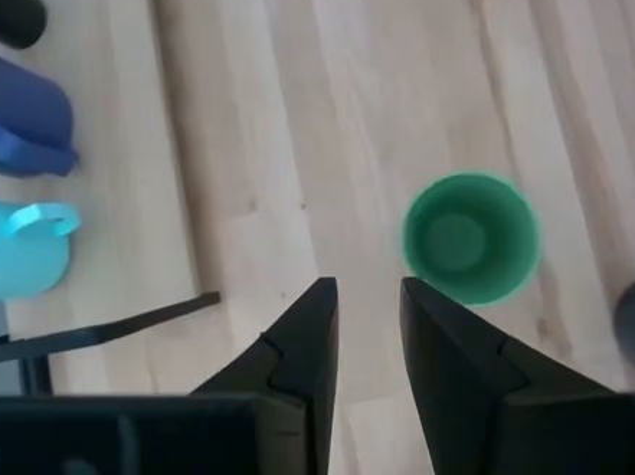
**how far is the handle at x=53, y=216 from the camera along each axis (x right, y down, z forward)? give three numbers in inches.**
[-8.5, -0.1, 14.5]

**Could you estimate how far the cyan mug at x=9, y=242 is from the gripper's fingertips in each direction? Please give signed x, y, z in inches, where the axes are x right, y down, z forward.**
[-9.9, -0.1, 9.5]

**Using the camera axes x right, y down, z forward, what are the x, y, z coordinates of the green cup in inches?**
[5.0, 0.6, 15.9]

